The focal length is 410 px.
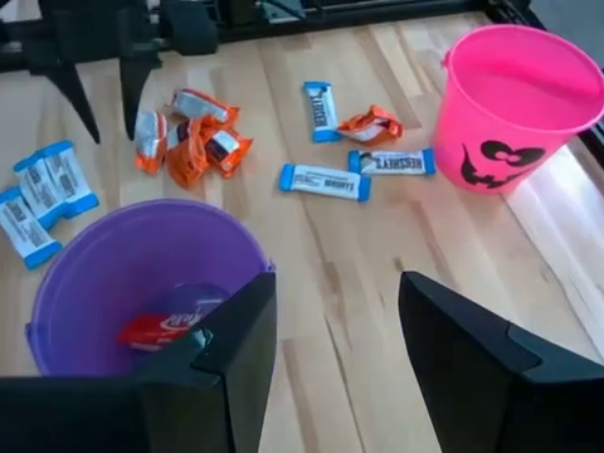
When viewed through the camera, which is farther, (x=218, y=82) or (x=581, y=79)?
(x=218, y=82)

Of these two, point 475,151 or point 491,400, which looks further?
point 475,151

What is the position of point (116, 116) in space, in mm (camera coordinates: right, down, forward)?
(-218, -130, 485)

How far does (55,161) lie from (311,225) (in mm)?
279

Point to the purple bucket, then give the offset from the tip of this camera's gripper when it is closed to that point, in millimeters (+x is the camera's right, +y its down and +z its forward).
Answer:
(167, 324), offset (-124, 63, 232)

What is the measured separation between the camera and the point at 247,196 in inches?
17.03

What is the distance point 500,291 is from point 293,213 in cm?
21.5

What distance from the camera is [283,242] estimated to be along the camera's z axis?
40.8 cm

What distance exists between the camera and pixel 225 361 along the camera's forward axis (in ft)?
0.201

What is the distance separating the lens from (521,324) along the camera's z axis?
0.371 metres

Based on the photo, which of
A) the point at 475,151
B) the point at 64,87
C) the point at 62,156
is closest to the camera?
the point at 64,87

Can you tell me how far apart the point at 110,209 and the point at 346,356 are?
27.6cm

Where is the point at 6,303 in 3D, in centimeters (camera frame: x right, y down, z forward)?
(-26.4, 6.9, 37.0)

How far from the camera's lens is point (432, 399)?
0.087 meters

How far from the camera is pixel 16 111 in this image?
485 millimetres

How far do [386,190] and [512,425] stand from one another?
0.392m

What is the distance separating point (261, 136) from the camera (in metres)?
0.474

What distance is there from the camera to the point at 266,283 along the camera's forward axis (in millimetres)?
96
